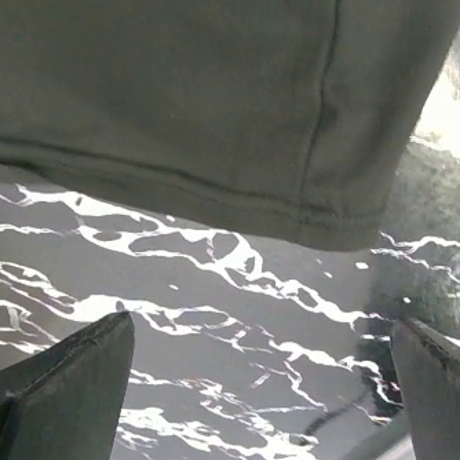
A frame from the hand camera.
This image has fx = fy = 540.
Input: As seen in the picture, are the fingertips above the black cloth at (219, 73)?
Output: No.
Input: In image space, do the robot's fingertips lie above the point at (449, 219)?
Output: No.
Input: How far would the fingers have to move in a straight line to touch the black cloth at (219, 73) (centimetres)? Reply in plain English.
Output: The gap is 8.7 cm.
